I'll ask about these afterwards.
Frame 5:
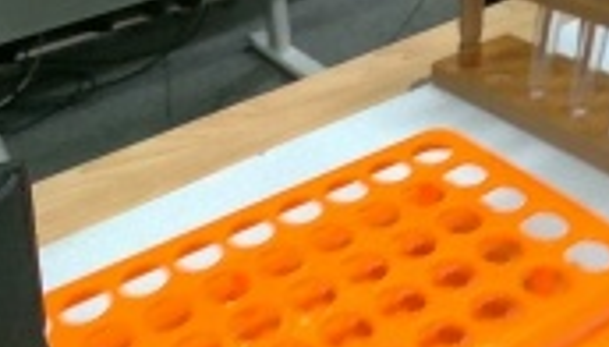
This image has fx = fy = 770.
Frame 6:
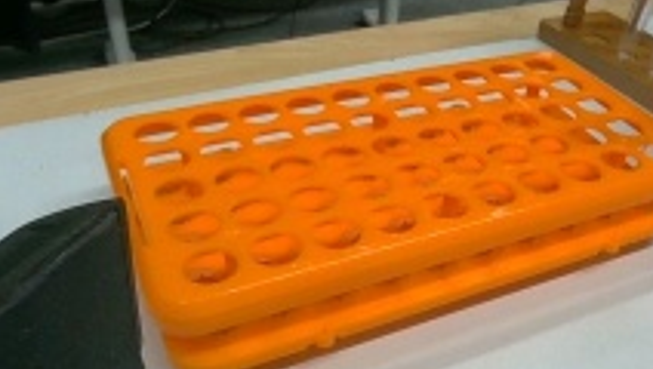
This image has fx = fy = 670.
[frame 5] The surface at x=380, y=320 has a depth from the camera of 254mm.
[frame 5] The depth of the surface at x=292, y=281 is 277mm.
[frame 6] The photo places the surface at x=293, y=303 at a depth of 229mm.
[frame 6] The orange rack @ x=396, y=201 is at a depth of 256mm.
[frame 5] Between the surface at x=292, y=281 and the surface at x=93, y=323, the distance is 70mm.
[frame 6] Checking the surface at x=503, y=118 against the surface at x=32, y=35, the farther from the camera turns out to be the surface at x=32, y=35.
